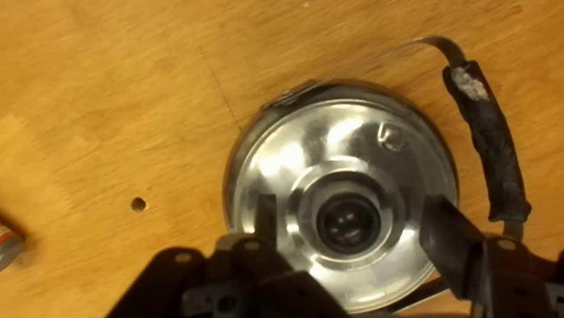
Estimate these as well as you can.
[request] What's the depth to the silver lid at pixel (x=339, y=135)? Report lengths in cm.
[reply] 17.8 centimeters
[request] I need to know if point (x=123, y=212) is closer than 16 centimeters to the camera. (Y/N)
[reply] N
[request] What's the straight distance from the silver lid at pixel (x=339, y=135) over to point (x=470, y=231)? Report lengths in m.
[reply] 0.064 meters
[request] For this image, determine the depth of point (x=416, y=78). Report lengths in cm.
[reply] 24.8 centimeters
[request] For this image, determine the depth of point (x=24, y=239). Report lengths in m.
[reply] 0.278 meters
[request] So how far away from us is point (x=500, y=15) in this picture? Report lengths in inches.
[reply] 9.5 inches
